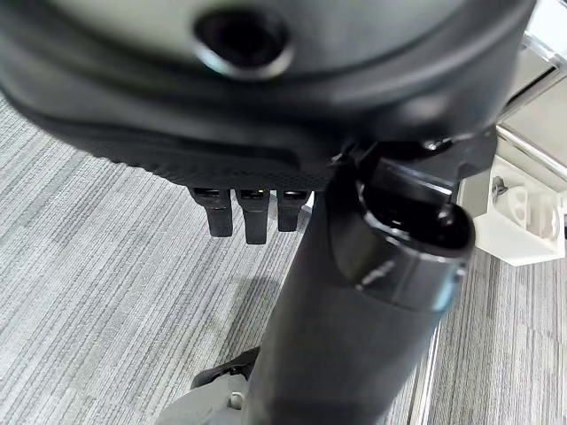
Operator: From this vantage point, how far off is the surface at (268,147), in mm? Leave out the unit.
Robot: 63
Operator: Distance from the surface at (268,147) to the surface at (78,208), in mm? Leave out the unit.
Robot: 692
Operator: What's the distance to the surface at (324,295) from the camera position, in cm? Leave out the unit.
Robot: 6.9
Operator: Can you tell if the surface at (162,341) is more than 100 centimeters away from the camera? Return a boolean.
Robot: False
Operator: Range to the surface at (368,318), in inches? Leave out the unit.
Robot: 2.5
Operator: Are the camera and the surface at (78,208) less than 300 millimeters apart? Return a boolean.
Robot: False
